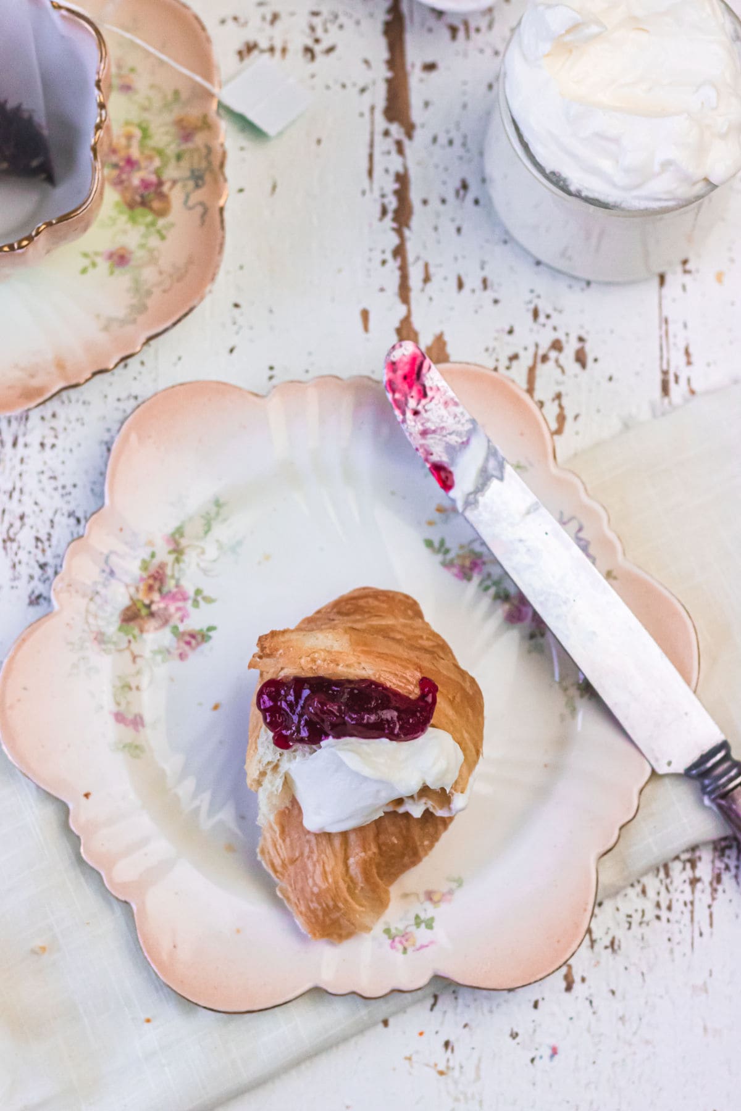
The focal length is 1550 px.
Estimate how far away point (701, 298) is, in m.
0.498
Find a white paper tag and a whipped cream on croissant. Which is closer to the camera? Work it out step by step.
White paper tag: pixel (265, 95), depth ≈ 49.5 cm
Whipped cream on croissant: pixel (372, 778), depth ≈ 41.1 cm
Comparison: 41.1 < 49.5
Answer: whipped cream on croissant
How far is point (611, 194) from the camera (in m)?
0.436
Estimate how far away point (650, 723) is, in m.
0.451
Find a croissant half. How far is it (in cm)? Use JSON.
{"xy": [393, 838], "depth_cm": 43.4}
